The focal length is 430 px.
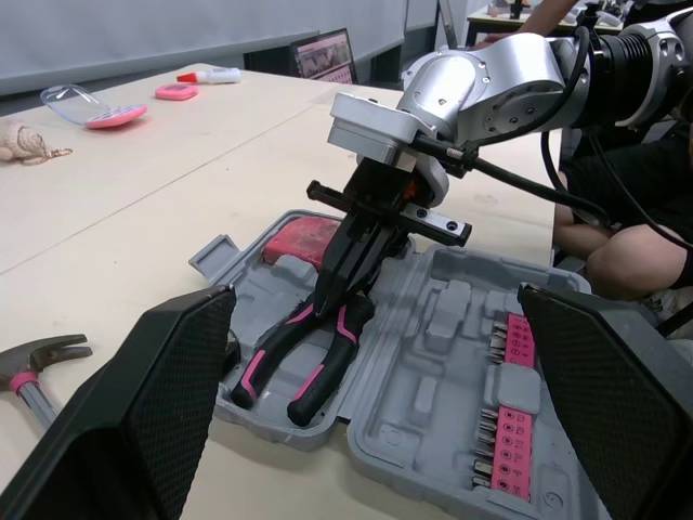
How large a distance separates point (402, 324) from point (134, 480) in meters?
0.218

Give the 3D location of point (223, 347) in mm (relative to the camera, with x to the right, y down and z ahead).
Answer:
(-27, 19, 94)

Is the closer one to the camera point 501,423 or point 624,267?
point 501,423

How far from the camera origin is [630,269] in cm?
80.5

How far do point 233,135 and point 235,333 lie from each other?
416 mm

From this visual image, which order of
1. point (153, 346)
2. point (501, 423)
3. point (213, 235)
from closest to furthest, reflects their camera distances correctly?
point (153, 346)
point (501, 423)
point (213, 235)

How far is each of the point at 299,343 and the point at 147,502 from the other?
20.5cm

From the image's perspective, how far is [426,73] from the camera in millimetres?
280

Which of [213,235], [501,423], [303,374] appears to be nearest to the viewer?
[501,423]

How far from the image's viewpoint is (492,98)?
10.48 inches

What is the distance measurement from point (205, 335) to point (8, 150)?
0.582 metres

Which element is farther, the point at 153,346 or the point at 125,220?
the point at 125,220

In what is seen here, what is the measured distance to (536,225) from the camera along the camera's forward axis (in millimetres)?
414

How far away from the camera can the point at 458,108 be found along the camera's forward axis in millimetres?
269

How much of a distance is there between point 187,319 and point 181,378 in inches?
0.40

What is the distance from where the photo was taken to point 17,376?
0.240m

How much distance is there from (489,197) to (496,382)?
27.9cm

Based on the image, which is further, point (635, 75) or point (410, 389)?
point (635, 75)

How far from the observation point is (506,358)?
9.78 inches

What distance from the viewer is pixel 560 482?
0.193 m

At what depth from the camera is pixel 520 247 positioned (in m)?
0.379

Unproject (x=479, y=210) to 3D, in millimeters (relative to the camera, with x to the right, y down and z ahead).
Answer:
(138, -53, 438)

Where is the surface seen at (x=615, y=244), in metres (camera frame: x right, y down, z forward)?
(0.540, -0.035, 0.836)
